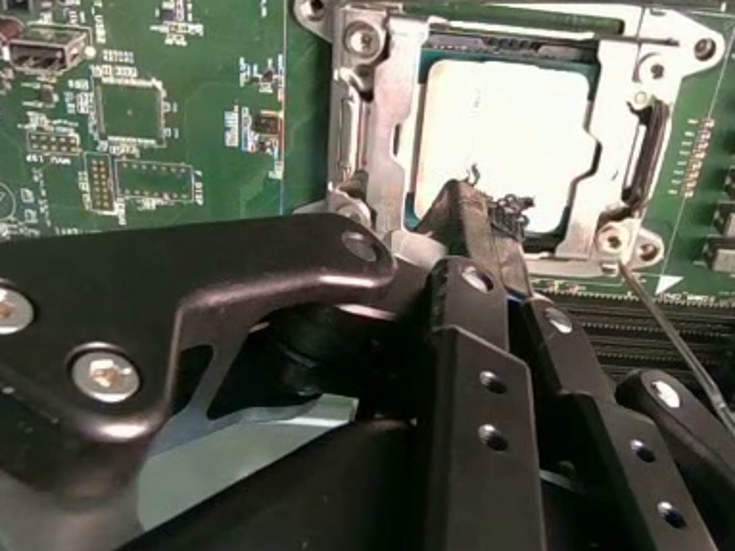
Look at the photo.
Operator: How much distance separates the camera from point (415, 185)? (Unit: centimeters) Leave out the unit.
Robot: 19.3
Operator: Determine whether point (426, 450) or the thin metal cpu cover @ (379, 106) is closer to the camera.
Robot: point (426, 450)
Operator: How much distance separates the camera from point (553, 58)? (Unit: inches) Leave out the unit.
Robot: 7.0
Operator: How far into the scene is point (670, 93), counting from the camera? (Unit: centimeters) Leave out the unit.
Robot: 17.9
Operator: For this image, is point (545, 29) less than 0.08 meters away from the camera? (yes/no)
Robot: No.
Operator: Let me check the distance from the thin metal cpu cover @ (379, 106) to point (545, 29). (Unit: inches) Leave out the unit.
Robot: 1.7
